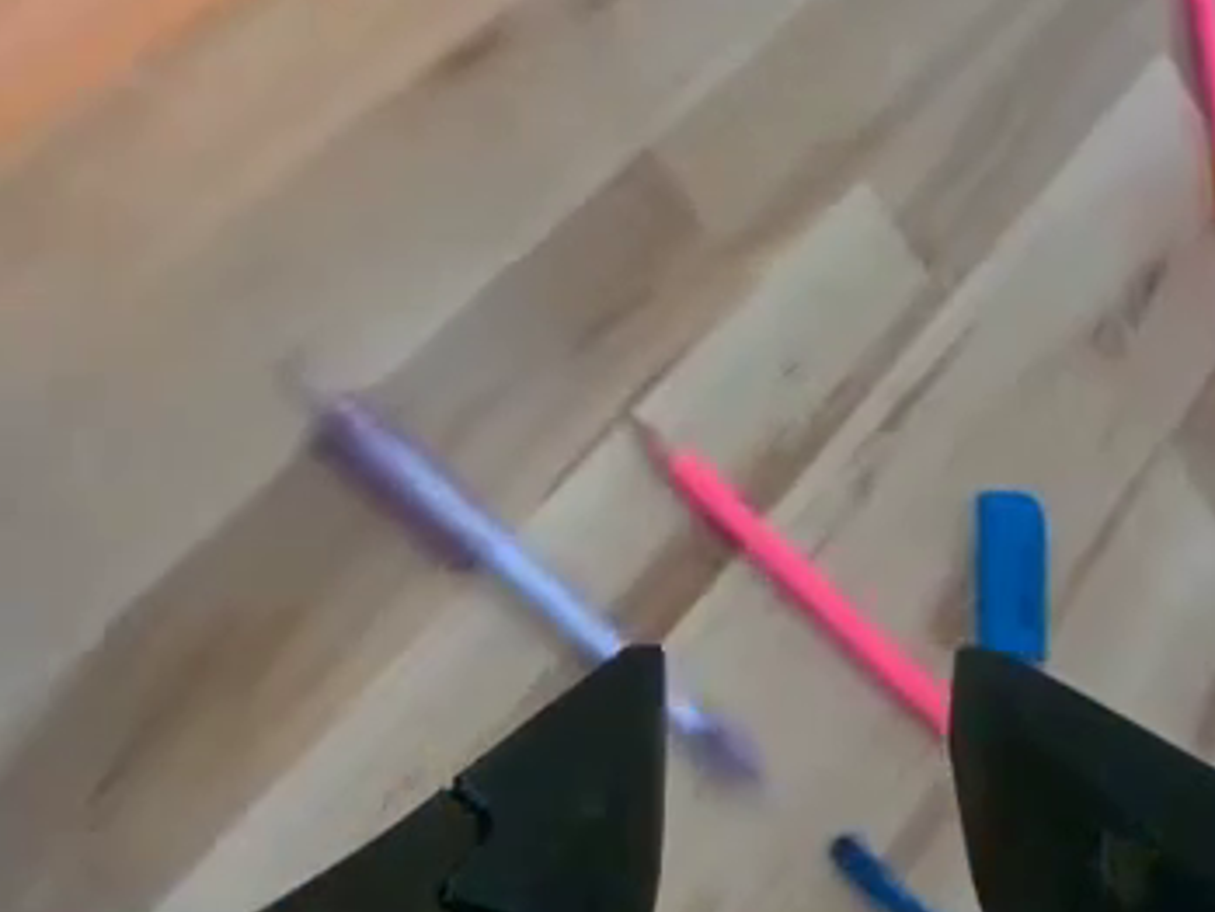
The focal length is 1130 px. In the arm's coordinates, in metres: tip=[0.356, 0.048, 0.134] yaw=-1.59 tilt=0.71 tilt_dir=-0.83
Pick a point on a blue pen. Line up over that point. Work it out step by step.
Blue pen: at (861, 865)
Going straight down, the gripper lands at: (396, 671)
Error right in the image ≈ 0.123 m
Error up in the image ≈ -0.052 m
Image right, in the arm's axes = (cos(yaw), sin(yaw)) = (cos(-1.59), sin(-1.59)) = (-0.019, -1.000)
Image up, in the arm's axes = (-sin(yaw), cos(yaw)) = (1.000, -0.019)
Move = error right × image right + error up × image up = 0.123 × (-0.019, -1.000) + (-0.052) × (1.000, -0.019) = (-0.054, -0.122) m
New position = tip + move = (0.356, 0.048) + (-0.054, -0.122) = (0.302, -0.074) m
Length of the move = √((-0.054)² + (-0.122)²) = 0.133 m
Lined up already (within 0.02 m)? 0.133 ≥ 0.02, so no
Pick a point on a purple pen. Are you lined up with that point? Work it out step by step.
Purple pen: at (363, 443)
Going straight down, the gripper lands at: (396, 671)
Error right in the image ≈ -0.009 m
Error up in the image ≈ 0.049 m
Image right, in the arm's axes = (cos(yaw), sin(yaw)) = (cos(-1.59), sin(-1.59)) = (-0.019, -1.000)
Image up, in the arm's axes = (-sin(yaw), cos(yaw)) = (1.000, -0.019)
Move = error right × image right + error up × image up = -0.009 × (-0.019, -1.000) + 0.049 × (1.000, -0.019) = (0.049, 0.008) m
New position = tip + move = (0.356, 0.048) + (0.049, 0.008) = (0.405, 0.056) m
Length of the move = √(0.049² + 0.008²) = 0.050 m
Lined up (within 0.02 m)? 0.050 ≥ 0.02, so no
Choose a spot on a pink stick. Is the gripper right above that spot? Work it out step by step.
Pink stick: at (698, 482)
Going straight down, the gripper lands at: (396, 671)
Error right in the image ≈ 0.071 m
Error up in the image ≈ 0.045 m
Image right, in the arm's axes = (cos(yaw), sin(yaw)) = (cos(-1.59), sin(-1.59)) = (-0.019, -1.000)
Image up, in the arm's axes = (-sin(yaw), cos(yaw)) = (1.000, -0.019)
Move = error right × image right + error up × image up = 0.071 × (-0.019, -1.000) + 0.045 × (1.000, -0.019) = (0.044, -0.072) m
New position = tip + move = (0.356, 0.048) + (0.044, -0.072) = (0.400, -0.024) m
Length of the move = √(0.044² + (-0.072)²) = 0.084 m
Lined up (within 0.02 m)? 0.084 ≥ 0.02, so no
